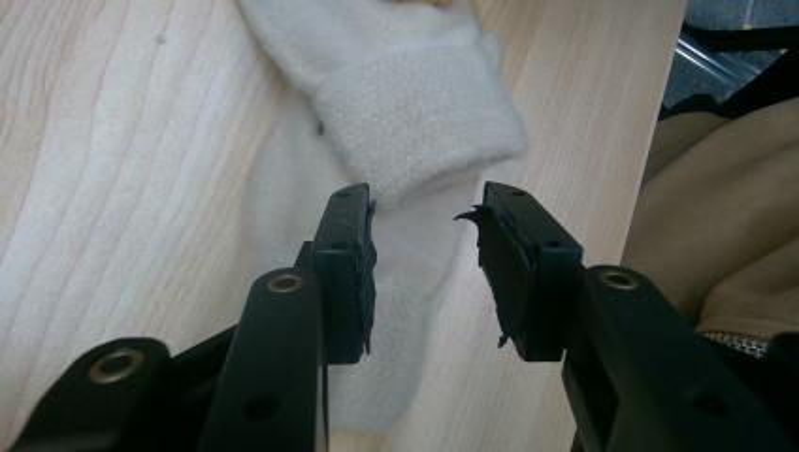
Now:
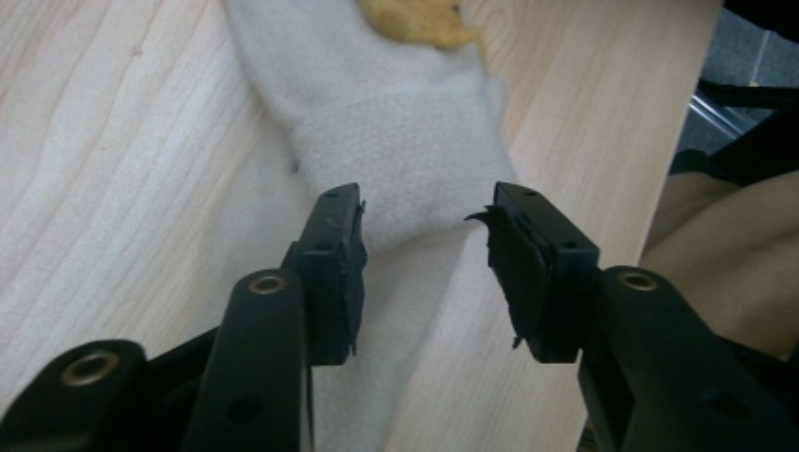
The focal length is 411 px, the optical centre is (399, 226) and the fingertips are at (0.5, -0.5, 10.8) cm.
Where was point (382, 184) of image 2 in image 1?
[401, 132]
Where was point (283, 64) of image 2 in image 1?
[297, 37]
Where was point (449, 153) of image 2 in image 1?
[456, 99]
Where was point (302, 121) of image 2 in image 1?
[322, 86]
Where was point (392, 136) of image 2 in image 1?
[404, 89]
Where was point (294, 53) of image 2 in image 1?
[306, 26]
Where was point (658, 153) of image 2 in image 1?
[650, 94]
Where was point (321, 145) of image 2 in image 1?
[342, 105]
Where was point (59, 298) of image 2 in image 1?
[124, 266]
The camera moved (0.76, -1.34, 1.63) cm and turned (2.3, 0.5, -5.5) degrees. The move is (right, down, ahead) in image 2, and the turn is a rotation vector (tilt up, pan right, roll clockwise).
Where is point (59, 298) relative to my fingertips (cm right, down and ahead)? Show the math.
In image 1: (124, 266)
Lens distortion: small
Corrected for the turn = (124, 266) rotated by (-2.3, -0.5, 5.5) degrees = (114, 256)
Disparity in x = 114 − 59 = 55 px
Pixels from centre = 114 − 399 = -285 px
Depth = (focal length × move right − pixels from centre × move ahead) ÷ disparity = (411 × 0.76 − (-285) × 1.63) ÷ 55 = (312.36 − (-464.55)) ÷ 55 = 776.91 ÷ 55 = 14.1 cm
Right of the camera = (x − centre x) × depth ÷ focal length = (59 − 399) × 14.1 ÷ 411 = -11.7 cm
Down from the camera = (y − centre y) × depth ÷ focal length = (298 − 226) × 14.1 ÷ 411 = 2.5 cm
Offset = (right, down, depth) − fingertips = (-11.7, 2.5, 14.1) − (0.5, -0.5, 10.8) = (-12.2, 3.0, 3.3) cm
Between the fingers? no
